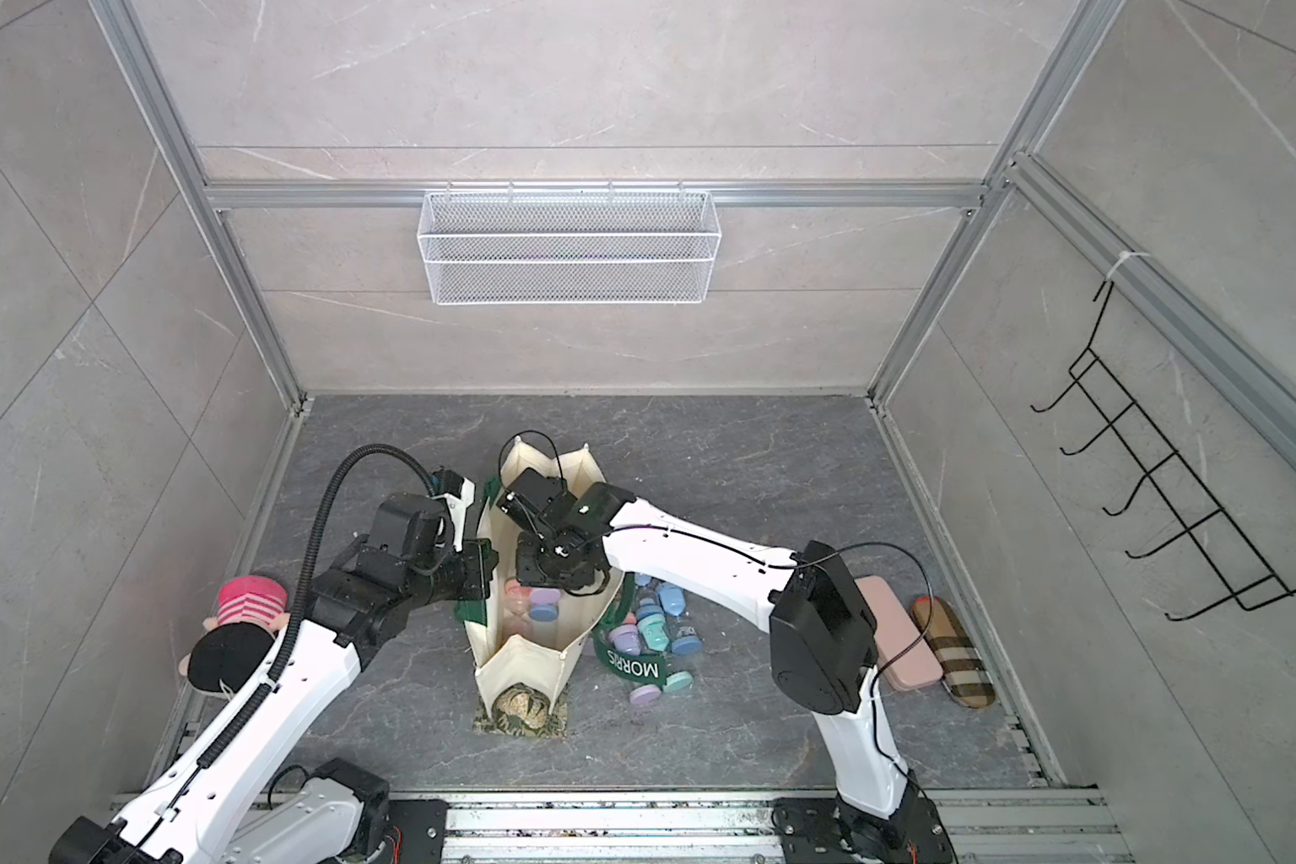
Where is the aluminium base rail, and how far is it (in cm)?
(483, 852), 74.3 cm
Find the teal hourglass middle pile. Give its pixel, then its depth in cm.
(650, 624), 89.1 cm
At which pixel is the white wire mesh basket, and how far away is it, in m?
(512, 258), 0.899 m
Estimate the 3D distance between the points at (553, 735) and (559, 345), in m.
0.683
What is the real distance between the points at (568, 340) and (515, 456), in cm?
40.5
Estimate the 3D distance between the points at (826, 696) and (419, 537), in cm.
39.0
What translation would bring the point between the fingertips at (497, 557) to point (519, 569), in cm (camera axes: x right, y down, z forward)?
2.9, 1.5, -0.7
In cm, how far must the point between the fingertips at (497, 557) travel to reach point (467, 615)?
9.7
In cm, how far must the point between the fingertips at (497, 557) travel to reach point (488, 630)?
10.0
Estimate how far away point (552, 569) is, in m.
0.750
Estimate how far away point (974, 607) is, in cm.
100.3
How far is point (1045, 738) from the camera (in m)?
0.873
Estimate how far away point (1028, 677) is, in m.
0.908
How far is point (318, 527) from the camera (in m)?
0.556
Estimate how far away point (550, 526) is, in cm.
68.1
